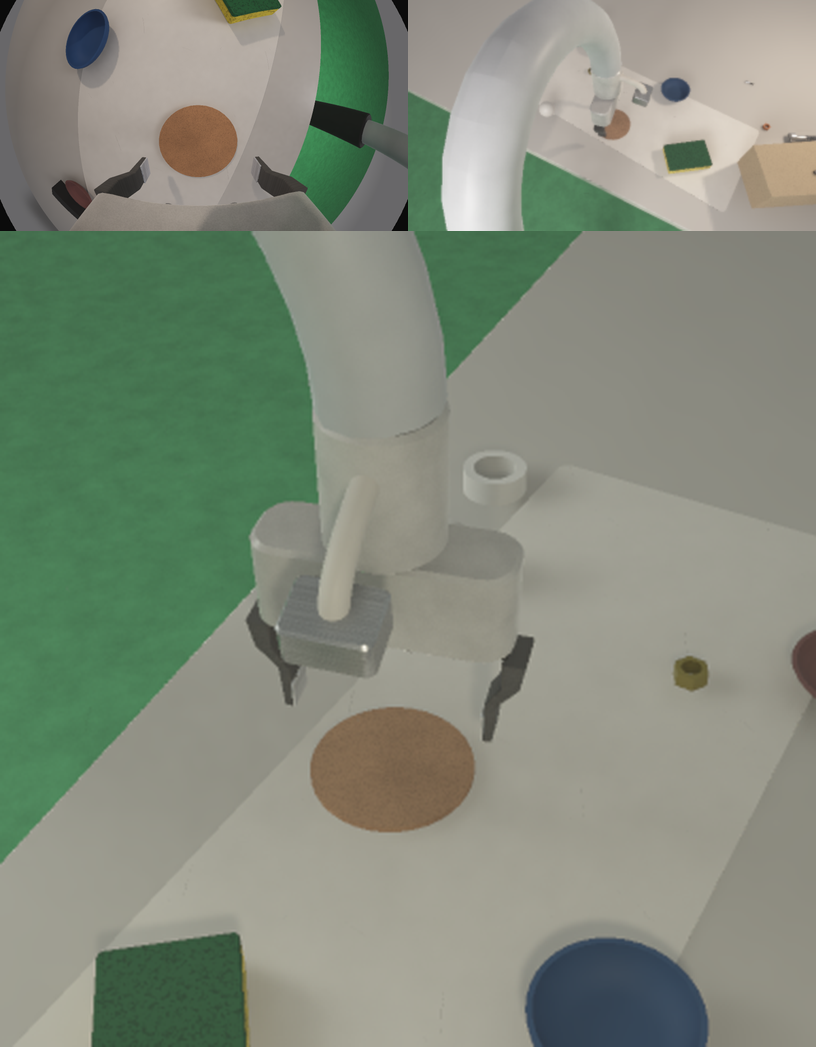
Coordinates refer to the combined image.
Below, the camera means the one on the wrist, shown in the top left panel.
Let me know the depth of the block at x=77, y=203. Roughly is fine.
Approx. 17 centimetres.

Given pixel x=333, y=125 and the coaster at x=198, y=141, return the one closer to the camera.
The coaster at x=198, y=141.

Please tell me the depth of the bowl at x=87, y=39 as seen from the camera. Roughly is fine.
Approx. 12 centimetres.

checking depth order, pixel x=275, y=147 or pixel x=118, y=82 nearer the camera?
Pixel x=118, y=82.

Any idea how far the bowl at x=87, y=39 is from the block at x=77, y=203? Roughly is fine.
Approx. 34 centimetres.

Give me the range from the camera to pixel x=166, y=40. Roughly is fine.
Approx. 13 centimetres.

